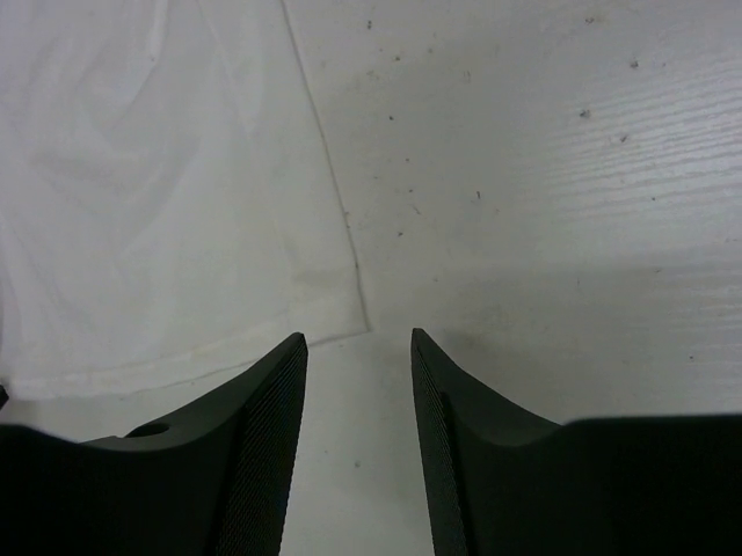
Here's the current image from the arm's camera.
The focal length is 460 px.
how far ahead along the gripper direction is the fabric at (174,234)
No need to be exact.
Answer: 10 centimeters.
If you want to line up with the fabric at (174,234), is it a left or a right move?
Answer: Left.
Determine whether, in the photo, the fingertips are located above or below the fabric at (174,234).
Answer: Below.
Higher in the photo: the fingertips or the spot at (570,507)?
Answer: The fingertips.
